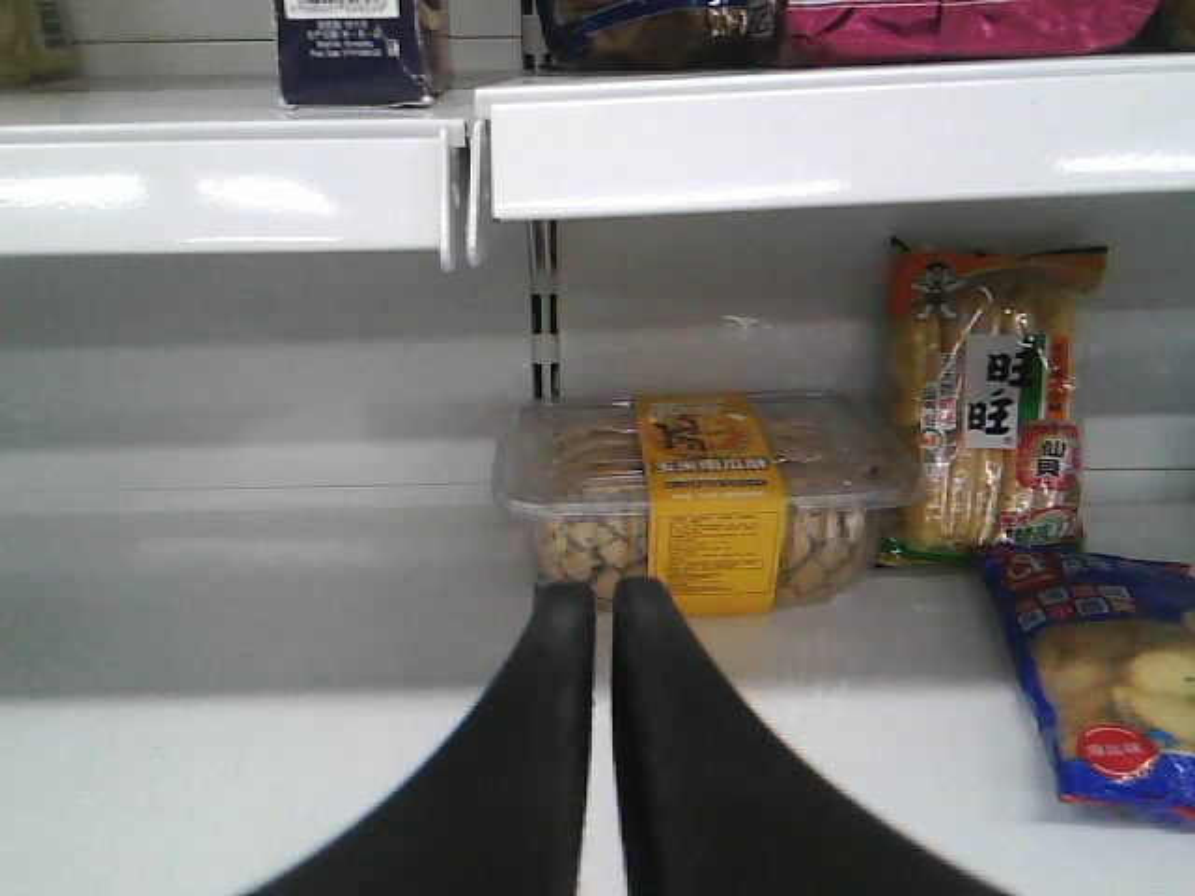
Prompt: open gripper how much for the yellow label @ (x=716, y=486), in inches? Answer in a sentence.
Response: The physical width of the yellow label @ (x=716, y=486) comes out to 2.8 in.

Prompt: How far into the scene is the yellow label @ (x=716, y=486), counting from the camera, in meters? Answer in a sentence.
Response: The camera is separated from the yellow label @ (x=716, y=486) by 0.503 m.

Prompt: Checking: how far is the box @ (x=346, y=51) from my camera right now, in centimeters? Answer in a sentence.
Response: The box @ (x=346, y=51) lies at roughly 27.3 cm from the camera.

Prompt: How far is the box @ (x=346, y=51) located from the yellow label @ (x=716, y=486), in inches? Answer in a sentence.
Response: Measured in 3D, the distance from the box @ (x=346, y=51) to the yellow label @ (x=716, y=486) is 12.0 in.

